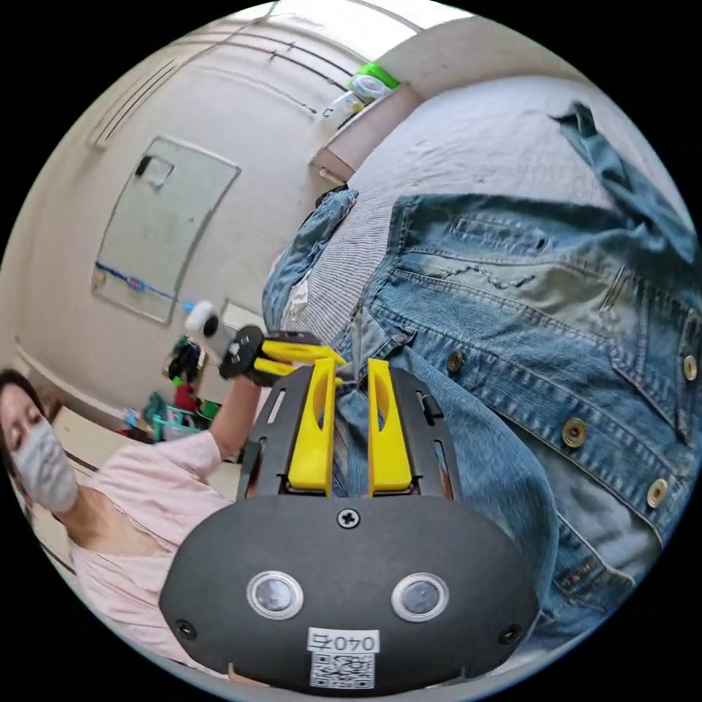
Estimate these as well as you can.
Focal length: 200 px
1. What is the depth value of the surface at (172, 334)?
Roughly 132.0 centimeters.
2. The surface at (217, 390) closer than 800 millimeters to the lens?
No.
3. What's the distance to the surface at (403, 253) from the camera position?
The surface at (403, 253) sits about 33.0 centimeters away.
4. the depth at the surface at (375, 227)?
49.1 centimeters.
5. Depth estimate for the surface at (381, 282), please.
About 34.4 centimeters from the camera.
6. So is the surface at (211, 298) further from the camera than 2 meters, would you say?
No.
